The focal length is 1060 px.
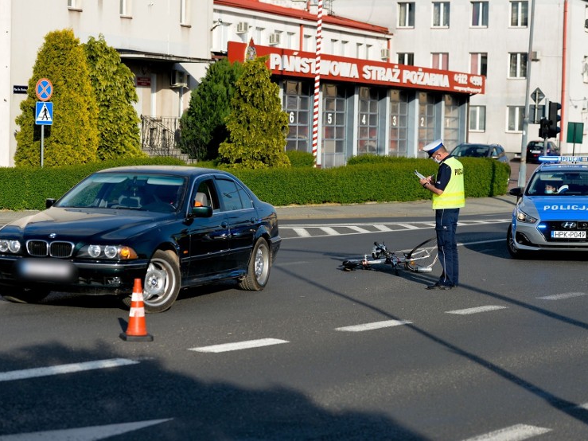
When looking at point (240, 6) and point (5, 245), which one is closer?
point (5, 245)

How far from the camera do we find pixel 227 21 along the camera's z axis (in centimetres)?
5450

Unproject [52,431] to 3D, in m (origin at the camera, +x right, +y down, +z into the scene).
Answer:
(-1.37, 1.20, 6.05)

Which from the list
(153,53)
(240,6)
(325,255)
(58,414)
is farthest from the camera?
(240,6)

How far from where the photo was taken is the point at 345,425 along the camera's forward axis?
21.1 feet

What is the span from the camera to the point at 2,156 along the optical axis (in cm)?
3330

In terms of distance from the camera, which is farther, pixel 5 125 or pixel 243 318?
pixel 5 125

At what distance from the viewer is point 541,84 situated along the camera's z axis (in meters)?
68.6

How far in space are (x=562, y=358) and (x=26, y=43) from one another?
27.8 m

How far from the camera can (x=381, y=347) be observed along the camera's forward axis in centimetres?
926

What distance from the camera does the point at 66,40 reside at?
30.4 meters

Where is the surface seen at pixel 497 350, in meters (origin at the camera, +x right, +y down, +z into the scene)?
(1.78, 1.14, 9.26)

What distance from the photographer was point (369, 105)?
50451 mm

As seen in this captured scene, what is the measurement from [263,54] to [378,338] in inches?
1222

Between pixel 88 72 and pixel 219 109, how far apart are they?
755 cm

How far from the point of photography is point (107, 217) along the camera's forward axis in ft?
36.0

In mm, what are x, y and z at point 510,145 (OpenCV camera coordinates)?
(14318, -4975, 70101)

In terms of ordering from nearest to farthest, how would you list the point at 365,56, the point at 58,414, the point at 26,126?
the point at 58,414 < the point at 26,126 < the point at 365,56

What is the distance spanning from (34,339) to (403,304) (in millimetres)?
4632

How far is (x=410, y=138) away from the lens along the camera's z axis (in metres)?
53.9

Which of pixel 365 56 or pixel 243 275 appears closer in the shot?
pixel 243 275

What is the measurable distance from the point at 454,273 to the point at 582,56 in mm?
60647

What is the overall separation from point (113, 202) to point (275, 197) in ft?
61.5
